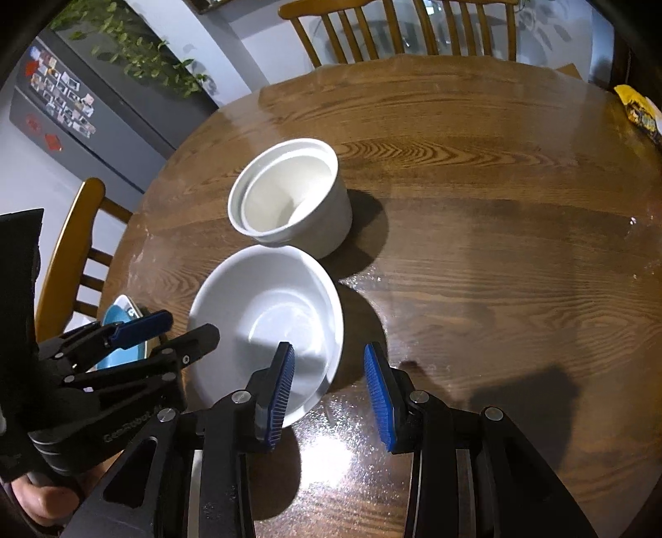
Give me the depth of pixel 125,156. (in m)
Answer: That's 0.814 m.
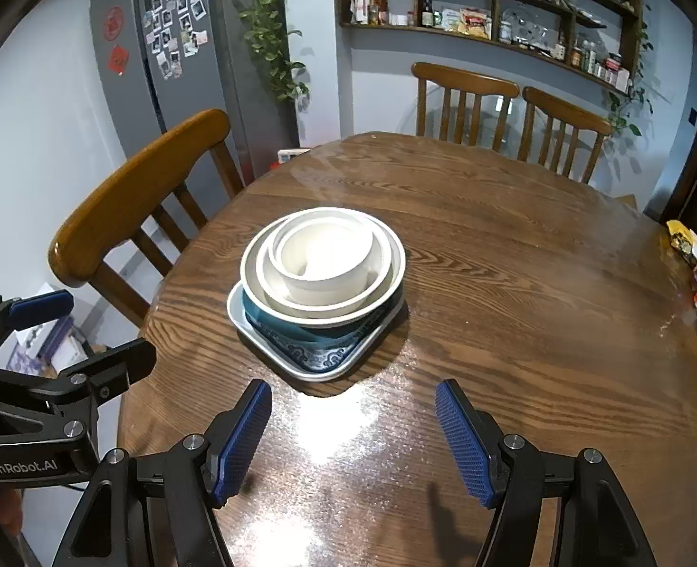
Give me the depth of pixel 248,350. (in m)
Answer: That's 0.266 m.
